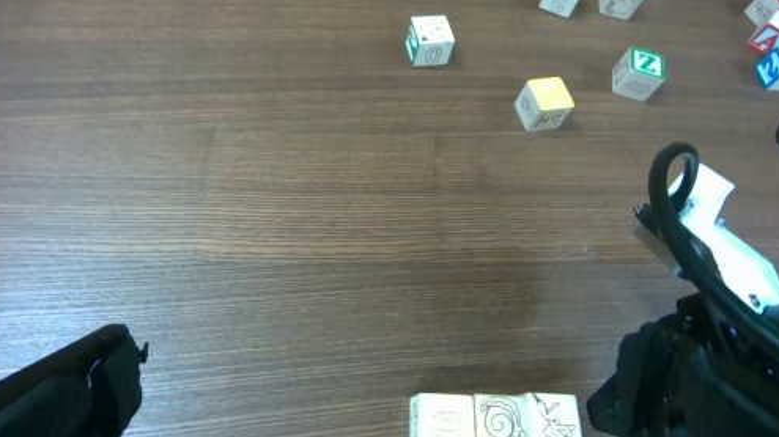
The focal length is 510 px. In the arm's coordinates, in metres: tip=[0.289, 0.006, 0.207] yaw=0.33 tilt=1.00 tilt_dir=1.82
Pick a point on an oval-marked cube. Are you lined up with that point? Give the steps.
Oval-marked cube: at (639, 69)
Where the gripper would land if it went straight down: (334, 432)
Error right in the image ≈ 0.236 m
Error up in the image ≈ 0.271 m
Image right, in the arm's axes = (cos(yaw), sin(yaw)) = (cos(0.33), sin(0.33)) = (0.946, 0.324)
Image up, in the arm's axes = (-sin(yaw), cos(yaw)) = (-0.324, 0.946)
Move = error right · image right + error up · image up = 0.236 · (0.946, 0.324) + 0.271 · (-0.324, 0.946) = (0.135, 0.333) m
Goal = tip + move = (0.289, 0.006) + (0.135, 0.333) = (0.424, 0.339) m
Distance to move = √(0.135² + 0.333²) = 0.359 m
Lined up (within 0.02 m)? 0.359 ≥ 0.02, so no
